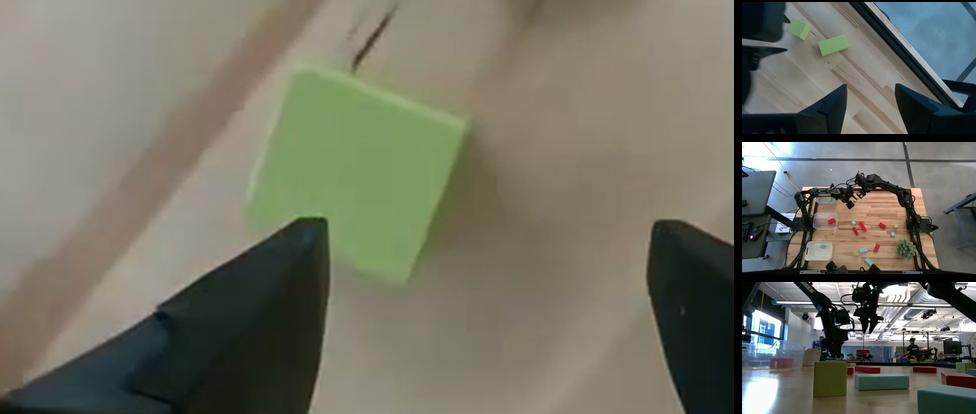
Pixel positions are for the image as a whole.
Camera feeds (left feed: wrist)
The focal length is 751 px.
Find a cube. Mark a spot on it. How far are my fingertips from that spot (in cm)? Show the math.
Where the fingertips would meet: pixel (503, 258), depth ≈ 11.0 cm
Cube: pixel (356, 174), depth ≈ 12.3 cm
Ahead = object depth − fingertip depth = 12.3 − 11.0 = 1.3 cm
Right of the fingertips ≈ -2.3 cm
Down from the fingertips ≈ -1.1 cm
Straight-line distance = √(ahead² + right² + down²) = √(1.3² + (-2.3)² + (-1.1)²) = 2.9 cm
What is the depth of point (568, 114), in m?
0.15
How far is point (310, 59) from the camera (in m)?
0.15
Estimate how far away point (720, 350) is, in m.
0.09
